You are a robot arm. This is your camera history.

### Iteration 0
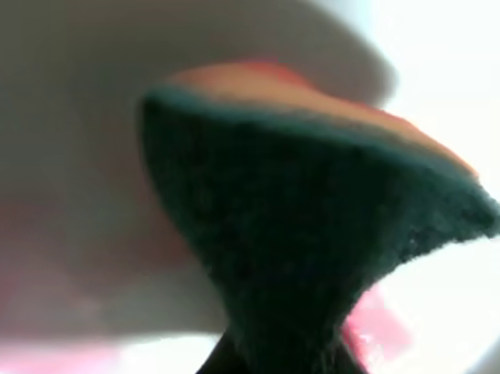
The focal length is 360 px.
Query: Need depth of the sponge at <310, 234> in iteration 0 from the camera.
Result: 63 mm

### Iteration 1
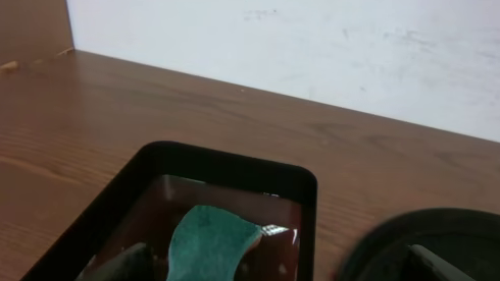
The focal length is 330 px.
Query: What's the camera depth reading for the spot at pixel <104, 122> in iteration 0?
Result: 76 mm
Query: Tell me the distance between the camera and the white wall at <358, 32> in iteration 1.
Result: 525 mm
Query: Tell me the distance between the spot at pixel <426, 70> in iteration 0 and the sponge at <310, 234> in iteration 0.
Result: 55 mm
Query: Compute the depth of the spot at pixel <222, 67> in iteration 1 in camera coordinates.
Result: 627 mm
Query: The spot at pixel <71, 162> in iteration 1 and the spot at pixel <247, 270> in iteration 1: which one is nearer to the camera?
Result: the spot at pixel <247, 270> in iteration 1
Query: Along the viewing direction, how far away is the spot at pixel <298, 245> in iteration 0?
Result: 63 mm
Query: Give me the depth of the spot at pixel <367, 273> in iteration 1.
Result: 288 mm
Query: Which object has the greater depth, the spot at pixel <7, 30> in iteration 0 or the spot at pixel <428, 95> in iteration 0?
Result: the spot at pixel <428, 95> in iteration 0
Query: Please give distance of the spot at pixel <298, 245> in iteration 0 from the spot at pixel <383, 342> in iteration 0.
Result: 75 mm
